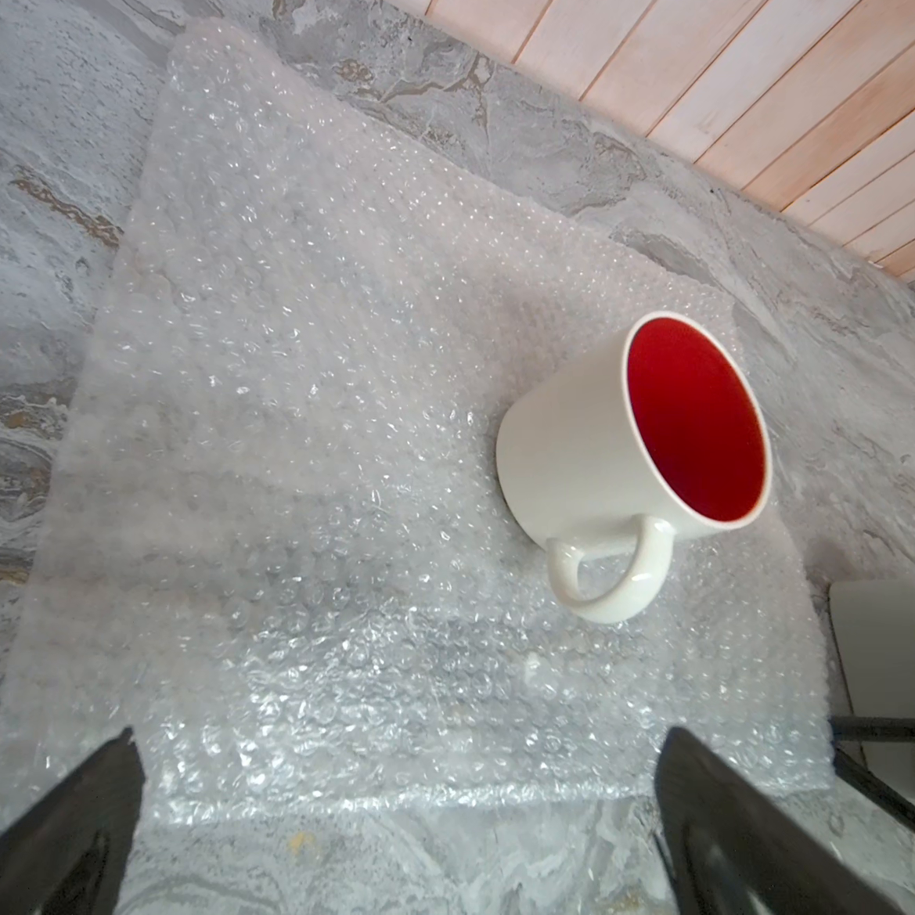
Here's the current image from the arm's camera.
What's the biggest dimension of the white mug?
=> 0.115 m.
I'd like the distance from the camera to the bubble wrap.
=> 0.193 m.
